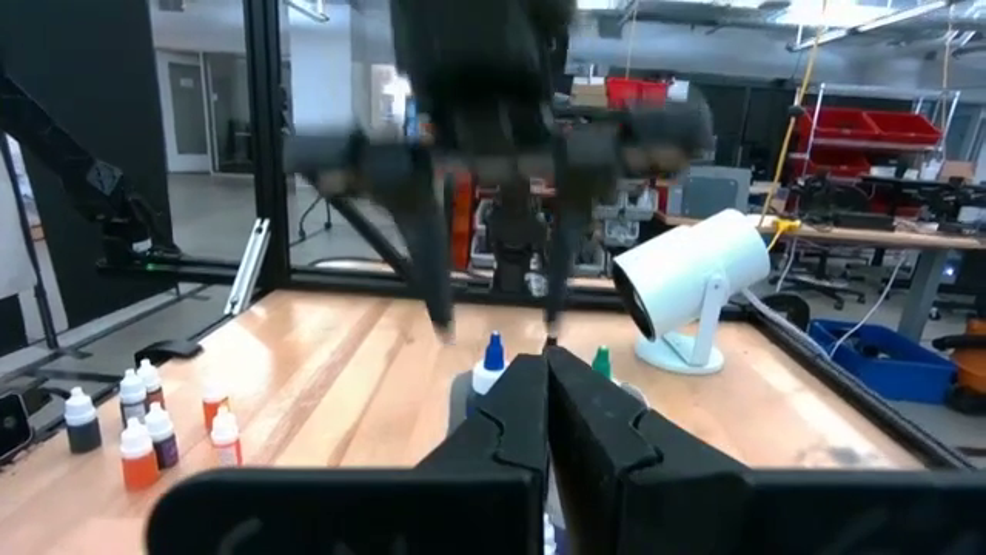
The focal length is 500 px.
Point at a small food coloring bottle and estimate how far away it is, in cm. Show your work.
Pixel: (80, 410)
Edges: (76, 387), (87, 452)
Size in the image = √((87 − 76)² + (452 − 387)²) = 66 px
Actual size ≈ 5.1 cm
Distance = focal length × actual size ÷ size in the image = 500 × 5.1 ÷ 66 = 38.6 cm
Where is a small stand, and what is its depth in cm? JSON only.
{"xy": [686, 355], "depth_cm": 58.2}
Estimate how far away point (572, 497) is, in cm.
8.3
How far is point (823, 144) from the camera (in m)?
3.458
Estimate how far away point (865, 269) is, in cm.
359.1
